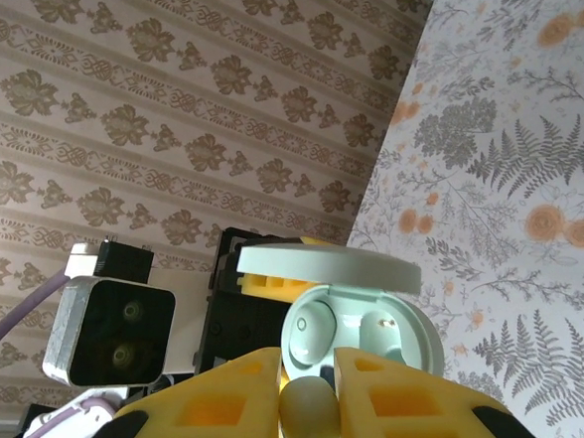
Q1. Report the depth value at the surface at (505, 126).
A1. About 480 millimetres

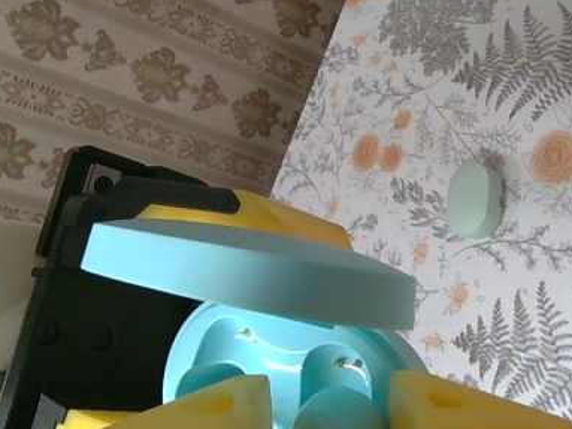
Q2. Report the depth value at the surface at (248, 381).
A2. About 88 millimetres

